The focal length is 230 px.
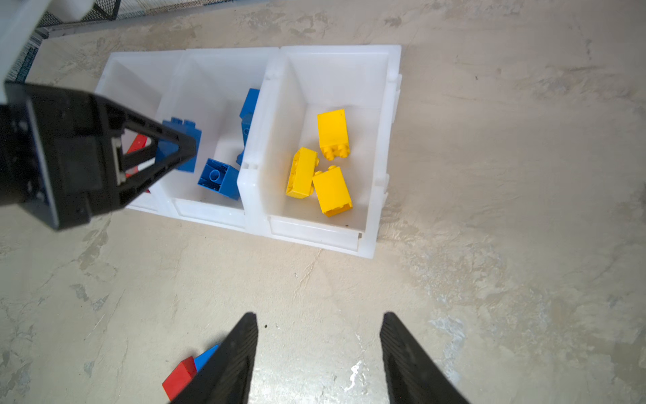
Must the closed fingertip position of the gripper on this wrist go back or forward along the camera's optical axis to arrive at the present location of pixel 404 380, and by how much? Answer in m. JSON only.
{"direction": "back", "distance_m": 0.023}

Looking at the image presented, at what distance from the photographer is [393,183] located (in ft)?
0.85

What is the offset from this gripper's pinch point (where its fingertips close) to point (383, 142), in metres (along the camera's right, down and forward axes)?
(0.054, -0.094, 0.097)

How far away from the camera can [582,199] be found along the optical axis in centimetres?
21.9

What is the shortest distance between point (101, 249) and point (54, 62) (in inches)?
16.77

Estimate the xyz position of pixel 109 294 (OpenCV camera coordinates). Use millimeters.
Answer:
(-289, 123, 312)

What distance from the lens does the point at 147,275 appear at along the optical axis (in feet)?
1.00

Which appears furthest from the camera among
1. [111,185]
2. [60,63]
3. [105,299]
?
[60,63]

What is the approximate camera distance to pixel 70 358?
0.988 feet

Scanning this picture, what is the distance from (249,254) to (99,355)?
236 mm

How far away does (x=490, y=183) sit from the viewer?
0.24m

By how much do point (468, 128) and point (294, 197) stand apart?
0.696 feet

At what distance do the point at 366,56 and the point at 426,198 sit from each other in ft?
0.49

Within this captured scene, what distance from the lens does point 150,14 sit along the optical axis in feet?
1.43

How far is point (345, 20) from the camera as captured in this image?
32.9cm

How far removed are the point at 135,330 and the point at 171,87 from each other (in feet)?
0.94

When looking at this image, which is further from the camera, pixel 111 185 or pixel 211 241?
pixel 211 241

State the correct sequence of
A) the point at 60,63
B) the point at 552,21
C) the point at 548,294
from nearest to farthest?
the point at 548,294, the point at 552,21, the point at 60,63

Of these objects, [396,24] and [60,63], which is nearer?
[396,24]

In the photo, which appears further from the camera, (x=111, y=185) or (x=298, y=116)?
(x=298, y=116)

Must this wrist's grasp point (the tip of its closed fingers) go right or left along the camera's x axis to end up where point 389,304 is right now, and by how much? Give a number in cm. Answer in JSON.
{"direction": "right", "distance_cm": 7.3}

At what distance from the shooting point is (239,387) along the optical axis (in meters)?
0.08

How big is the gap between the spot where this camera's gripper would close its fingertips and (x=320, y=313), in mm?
166

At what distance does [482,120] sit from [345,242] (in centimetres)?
20.3

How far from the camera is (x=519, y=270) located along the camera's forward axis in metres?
0.22

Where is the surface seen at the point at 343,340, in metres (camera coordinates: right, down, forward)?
(0.025, 0.137, 0.236)

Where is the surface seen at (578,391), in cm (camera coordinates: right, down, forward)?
(21.6, 15.0, 18.9)
